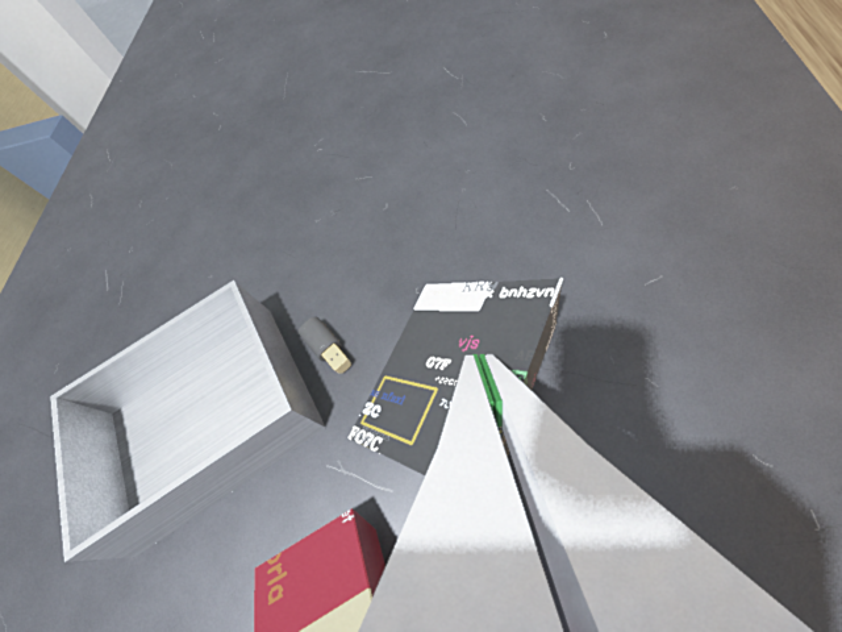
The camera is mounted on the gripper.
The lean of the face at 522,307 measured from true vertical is 60°.
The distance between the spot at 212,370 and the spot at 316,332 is 6.4cm.
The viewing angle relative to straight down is 30°.
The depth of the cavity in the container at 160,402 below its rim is 3.1cm.
